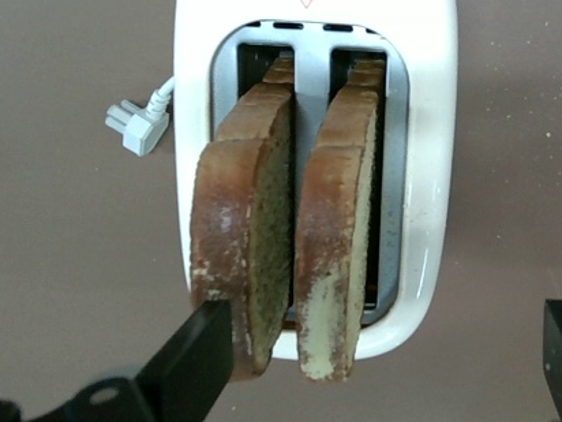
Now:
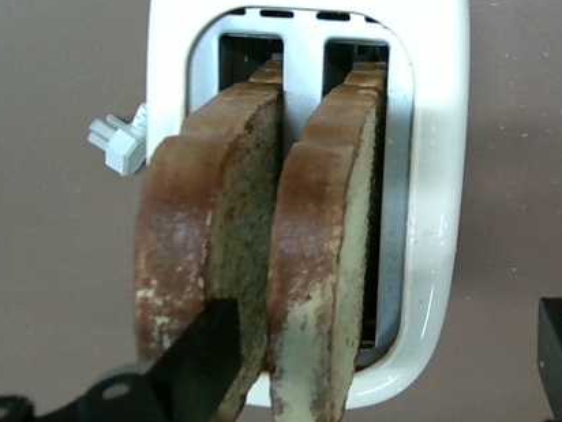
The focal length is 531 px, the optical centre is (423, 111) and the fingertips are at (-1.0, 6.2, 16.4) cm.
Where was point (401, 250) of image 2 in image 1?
[399, 228]
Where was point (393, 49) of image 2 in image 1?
[390, 57]
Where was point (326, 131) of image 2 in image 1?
[337, 135]
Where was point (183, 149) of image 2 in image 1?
[223, 155]
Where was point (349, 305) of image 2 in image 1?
[357, 275]
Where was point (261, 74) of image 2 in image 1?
[273, 74]
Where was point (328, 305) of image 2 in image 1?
[344, 279]
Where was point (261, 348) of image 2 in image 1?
[281, 311]
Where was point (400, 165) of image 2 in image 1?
[397, 155]
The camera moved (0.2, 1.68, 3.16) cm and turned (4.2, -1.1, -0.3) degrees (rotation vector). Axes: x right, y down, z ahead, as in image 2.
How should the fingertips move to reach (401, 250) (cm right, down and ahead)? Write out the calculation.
Same point in image 1: (399, 228)
Lens distortion: small
With the camera's turn undone = (399, 228) rotated by (-4.2, 1.1, 0.3) degrees = (408, 269)
Disparity in y = 269 − 250 = 19 px
Pixels from centre = 269 − 111 = 158 px
Depth = (focal length × move down − pixels from centre × move ahead) / disparity = (531 × 1.68 − 158 × 3.16) / 19 = (892.08 − 499.28) / 19 = 392.8 / 19 = 20.7 cm
Right of the camera = (x − centre x) × depth / focal length = (401 − 423) × 20.7 / 531 = -0.9 cm
Down from the camera = (y − centre y) × depth / focal length = (250 − 111) × 20.7 / 531 = 5.4 cm
From the fingertips = (right, down, depth) − fingertips = (-0.9, 5.4, 20.7) − (-1.0, 6.2, 16.4) = (0.1, -0.8, 4.3) cm
If I closed now, would that point be between the fingertips? no
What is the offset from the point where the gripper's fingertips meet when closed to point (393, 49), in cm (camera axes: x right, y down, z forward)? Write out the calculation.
Same point in image 1: (390, 57)
Lens distortion: small
With the camera's turn undone = (390, 57) rotated by (-4.2, 1.1, 0.3) degrees = (401, 96)
Disparity in y = 96 − 49 = 47 px
Pixels from centre = 96 − 111 = -15 px
Depth = (focal length × move down − pixels from centre × move ahead) / disparity = (531 × 1.68 − (-15) × 3.16) / 47 = (892.08 − (-47.4)) / 47 = 939.48 / 47 = 20.0 cm
Right of the camera = (x − centre x) × depth / focal length = (393 − 423) × 20.0 / 531 = -1.1 cm
Down from the camera = (y − centre y) × depth / focal length = (49 − 111) × 20.0 / 531 = -2.3 cm
From the fingertips = (right, down, depth) − fingertips = (-1.1, -2.3, 20.0) − (-1.0, 6.2, 16.4) = (-0.1, -8.5, 3.6) cm
If I closed now, would that point be between the fingertips? no
